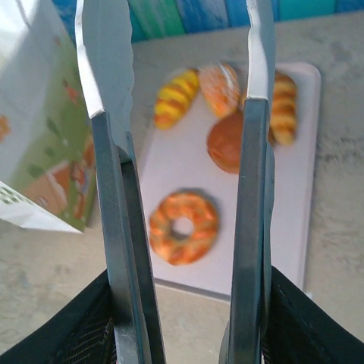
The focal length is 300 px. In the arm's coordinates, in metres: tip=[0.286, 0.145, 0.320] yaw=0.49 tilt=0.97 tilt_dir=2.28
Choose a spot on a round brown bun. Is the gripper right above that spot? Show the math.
Round brown bun: at (225, 141)
Going straight down, the gripper lands at: (268, 313)
Offset right in the picture ~ -0.030 m
Offset up in the picture ~ 0.222 m
Picture right, in the arm's axes = (cos(yaw), sin(yaw)) = (cos(0.49), sin(0.49)) = (0.882, 0.471)
Picture up, in the arm's axes = (-sin(yaw), cos(yaw)) = (-0.471, 0.882)
Move = offset right * picture right + offset up * picture up = -0.030 * (0.882, 0.471) + 0.222 * (-0.471, 0.882) = (-0.131, 0.182) m
New position = tip + move = (0.286, 0.145) + (-0.131, 0.182) = (0.155, 0.327) m
Length of the move = sqrt((-0.131)**2 + 0.182**2) = 0.224 m
Lined up (within 0.02 m)? 0.224 >= 0.02, so no
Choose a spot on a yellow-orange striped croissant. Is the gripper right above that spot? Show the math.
Yellow-orange striped croissant: at (177, 98)
Going straight down, the gripper lands at: (268, 313)
Offset right in the picture ~ -0.109 m
Offset up in the picture ~ 0.330 m
Picture right, in the arm's axes = (cos(yaw), sin(yaw)) = (cos(0.49), sin(0.49)) = (0.882, 0.471)
Picture up, in the arm's axes = (-sin(yaw), cos(yaw)) = (-0.471, 0.882)
Move = offset right * picture right + offset up * picture up = -0.109 * (0.882, 0.471) + 0.330 * (-0.471, 0.882) = (-0.252, 0.240) m
New position = tip + move = (0.286, 0.145) + (-0.252, 0.240) = (0.034, 0.385) m
Length of the move = sqrt((-0.252)**2 + 0.240**2) = 0.348 m
Lined up (within 0.02 m)? 0.348 >= 0.02, so no
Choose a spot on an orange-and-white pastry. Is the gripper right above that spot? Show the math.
Orange-and-white pastry: at (220, 86)
Going straight down, the gripper lands at: (268, 313)
Offset right in the picture ~ -0.032 m
Offset up in the picture ~ 0.320 m
Picture right, in the arm's axes = (cos(yaw), sin(yaw)) = (cos(0.49), sin(0.49)) = (0.882, 0.471)
Picture up, in the arm's axes = (-sin(yaw), cos(yaw)) = (-0.471, 0.882)
Move = offset right * picture right + offset up * picture up = -0.032 * (0.882, 0.471) + 0.320 * (-0.471, 0.882) = (-0.179, 0.267) m
New position = tip + move = (0.286, 0.145) + (-0.179, 0.267) = (0.107, 0.412) m
Length of the move = sqrt((-0.179)**2 + 0.267**2) = 0.321 m
Lined up (within 0.02 m)? 0.321 >= 0.02, so no
